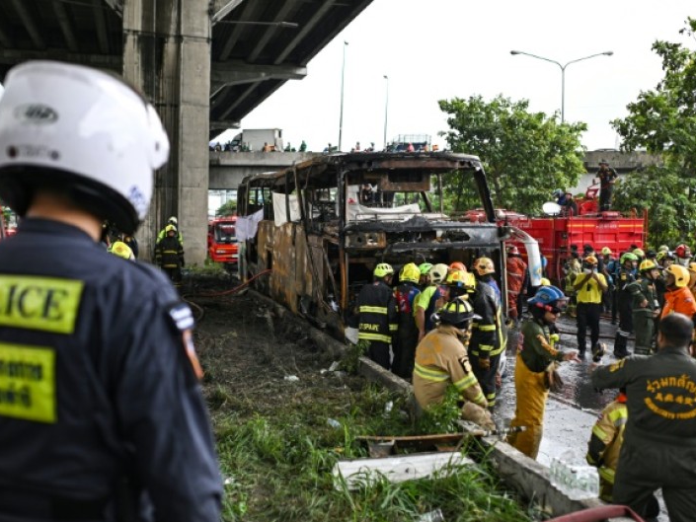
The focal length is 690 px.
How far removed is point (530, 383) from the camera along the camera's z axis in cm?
578

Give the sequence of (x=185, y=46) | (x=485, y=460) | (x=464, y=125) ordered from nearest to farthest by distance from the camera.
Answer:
(x=485, y=460) → (x=185, y=46) → (x=464, y=125)

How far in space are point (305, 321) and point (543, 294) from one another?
587cm

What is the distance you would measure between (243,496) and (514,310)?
8.83 metres

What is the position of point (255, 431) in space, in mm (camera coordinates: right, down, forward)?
(-739, 1360, 5517)

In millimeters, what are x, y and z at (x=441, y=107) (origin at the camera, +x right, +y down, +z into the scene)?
(3623, -5953, 26940)

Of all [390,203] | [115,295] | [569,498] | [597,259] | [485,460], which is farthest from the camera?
[597,259]

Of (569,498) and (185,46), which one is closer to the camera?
(569,498)

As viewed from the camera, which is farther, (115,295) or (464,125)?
(464,125)

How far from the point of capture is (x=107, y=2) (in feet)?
72.8

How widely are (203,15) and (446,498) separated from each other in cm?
2111

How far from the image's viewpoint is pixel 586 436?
7.15 meters

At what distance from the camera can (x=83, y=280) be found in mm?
1390

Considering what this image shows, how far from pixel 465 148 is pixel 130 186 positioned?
84.7ft

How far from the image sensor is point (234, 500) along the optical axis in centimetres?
446

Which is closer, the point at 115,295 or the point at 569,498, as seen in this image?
the point at 115,295

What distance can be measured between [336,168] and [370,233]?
1.06 metres

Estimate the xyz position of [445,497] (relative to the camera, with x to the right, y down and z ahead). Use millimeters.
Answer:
(637, 1546, 4545)

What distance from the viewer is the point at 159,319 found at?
1402mm

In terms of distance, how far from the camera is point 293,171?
11.2 meters

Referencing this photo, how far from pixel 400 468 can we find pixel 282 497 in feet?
2.84

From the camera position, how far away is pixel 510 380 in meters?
9.79

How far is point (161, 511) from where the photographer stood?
4.51 ft
